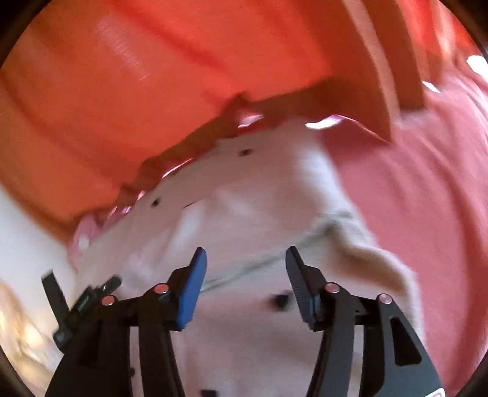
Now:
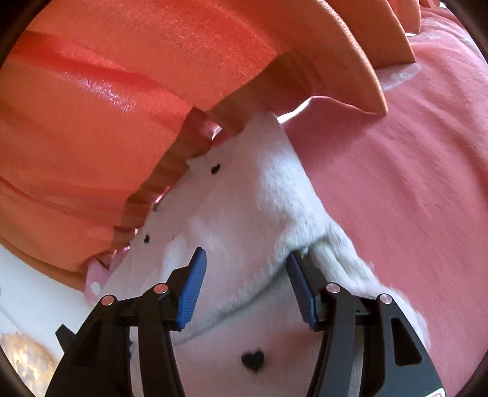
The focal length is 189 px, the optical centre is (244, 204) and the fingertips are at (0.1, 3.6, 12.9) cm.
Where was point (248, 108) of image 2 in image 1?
[288, 110]
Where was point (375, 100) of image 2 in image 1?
[391, 132]
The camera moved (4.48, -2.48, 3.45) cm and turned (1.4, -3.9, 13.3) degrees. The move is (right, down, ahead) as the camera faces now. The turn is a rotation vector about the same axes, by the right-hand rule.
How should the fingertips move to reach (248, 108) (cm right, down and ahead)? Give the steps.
Match in image 1: (288, 110)
Lens distortion: significant, but it mostly cancels in the depth
With the camera's turn undone = (288, 110) rotated by (-1.4, 3.9, -13.3) degrees = (279, 105)
Disparity in x = 279 - 248 = 31 px
Pixels from centre = 279 - 244 = 35 px
Depth = (focal length · move right - pixels from centre · move ahead) / disparity = (189 · 4.48 - 35 · 3.45) / 31 = (846.72 - 120.75) / 31 = 725.97 / 31 = 23.4 cm
Right of the camera ≈ 0.5 cm
Down from the camera ≈ -13.1 cm
Offset = (right, down, depth) - fingertips = (0.5, -13.1, 23.4) - (0.1, 3.6, 12.9) = (0.4, -16.7, 10.5) cm
Is that point where the fingertips would close? no
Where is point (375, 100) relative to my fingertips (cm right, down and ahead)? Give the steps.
Match in image 1: (391, 132)
Lens distortion: too large to triangulate
Depth by eye ≈ 13.7 cm
Right of the camera ≈ 13.5 cm
Down from the camera ≈ -10.7 cm
Offset = (right, down, depth) - fingertips = (13.5, -10.7, 13.7) - (0.1, 3.6, 12.9) = (13.4, -14.3, 0.8) cm
Is that point where the fingertips would close? no
